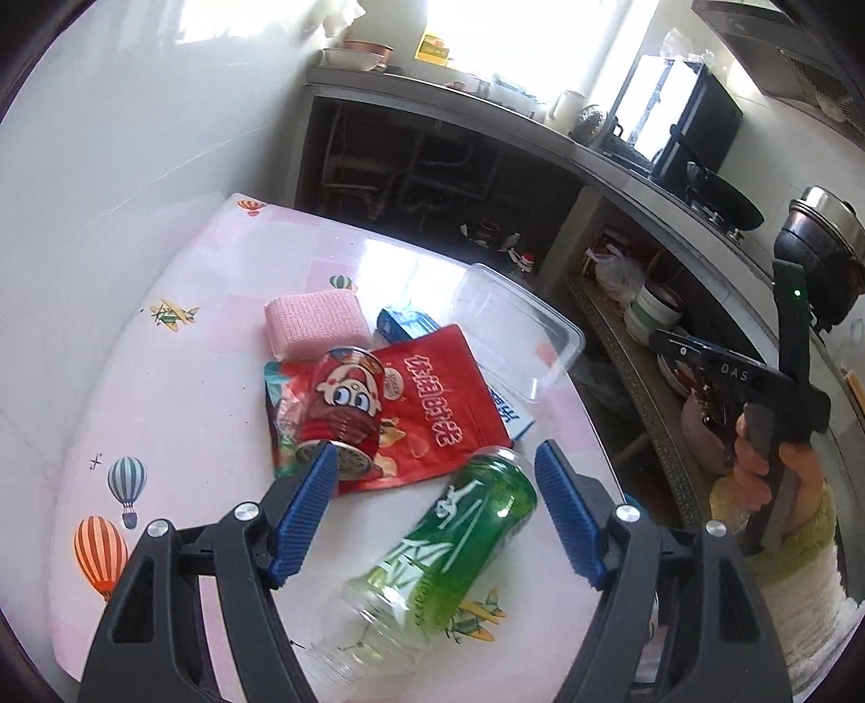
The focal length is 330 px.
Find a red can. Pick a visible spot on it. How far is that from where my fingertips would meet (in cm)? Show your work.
Where the fingertips would meet: at (430, 451), depth ~ 13.1 cm
Red can: at (344, 399), depth ~ 23.7 cm
Forward = object depth - fingertip depth = 23.7 - 13.1 = 10.6 cm
Right of the fingertips ~ -6.3 cm
Down from the fingertips ~ -1.0 cm
Straight-line distance = sqrt(forward**2 + right**2 + down**2) = sqrt(10.6**2 + (-6.3)**2 + (-1.0)**2) = 12.4 cm
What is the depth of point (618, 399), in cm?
114.6
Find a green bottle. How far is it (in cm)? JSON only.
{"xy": [404, 601], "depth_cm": 15.2}
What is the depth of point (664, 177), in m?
0.843
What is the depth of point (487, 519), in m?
0.206
